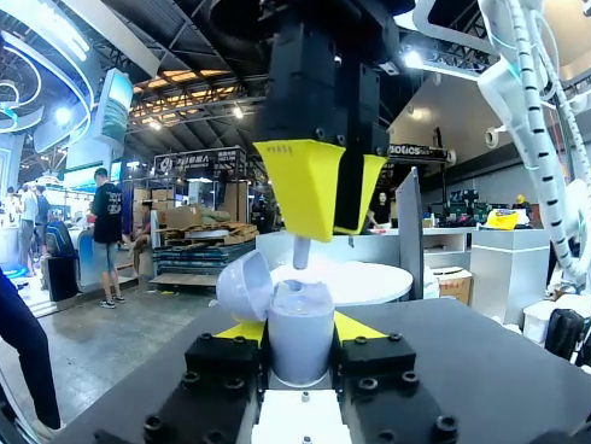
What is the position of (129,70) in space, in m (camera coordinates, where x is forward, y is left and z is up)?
(2.710, 2.518, 2.264)

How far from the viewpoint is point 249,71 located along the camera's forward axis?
4.59 meters

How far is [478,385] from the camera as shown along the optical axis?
0.22 m

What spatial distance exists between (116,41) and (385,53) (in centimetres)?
380.6

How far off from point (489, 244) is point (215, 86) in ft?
18.47

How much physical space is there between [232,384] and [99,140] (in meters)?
3.49

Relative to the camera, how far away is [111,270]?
2336 mm

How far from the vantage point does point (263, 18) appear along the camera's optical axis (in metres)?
0.07

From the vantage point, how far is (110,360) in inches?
44.55

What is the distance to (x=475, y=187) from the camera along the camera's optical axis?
13.594 ft

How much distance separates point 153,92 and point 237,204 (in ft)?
10.90

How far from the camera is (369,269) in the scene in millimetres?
1178

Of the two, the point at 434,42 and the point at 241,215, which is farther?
the point at 241,215

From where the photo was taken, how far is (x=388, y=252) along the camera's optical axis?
139.9 cm

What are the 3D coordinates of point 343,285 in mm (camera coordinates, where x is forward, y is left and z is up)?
(903, -174, -233)

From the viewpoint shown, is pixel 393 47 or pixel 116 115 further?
pixel 116 115

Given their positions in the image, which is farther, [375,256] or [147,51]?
[147,51]

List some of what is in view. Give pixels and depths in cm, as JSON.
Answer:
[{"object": "pale lavender earbud case", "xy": [299, 315], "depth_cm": 8.5}, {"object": "small white earbud", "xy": [299, 251], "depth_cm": 11.1}]
